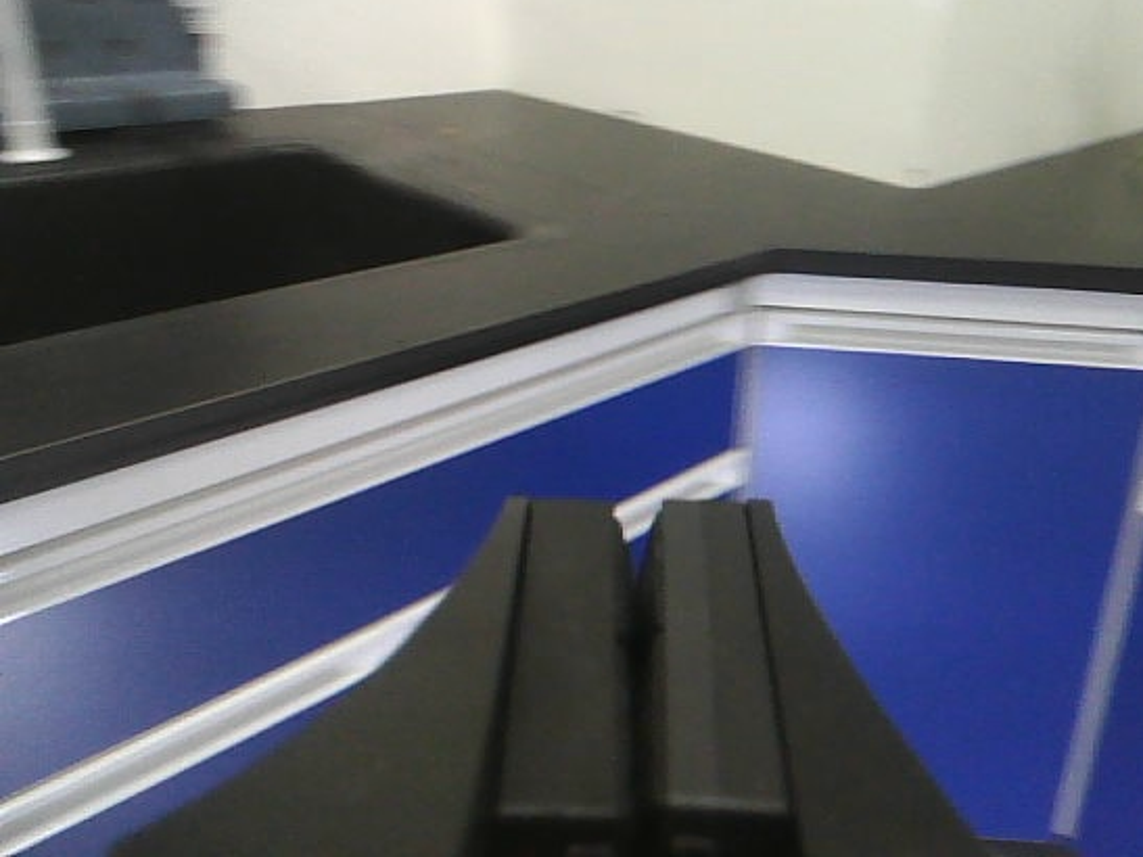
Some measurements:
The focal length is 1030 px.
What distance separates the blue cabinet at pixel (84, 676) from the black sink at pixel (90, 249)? Roughly 509 millimeters.
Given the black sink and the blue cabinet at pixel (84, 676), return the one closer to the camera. The blue cabinet.
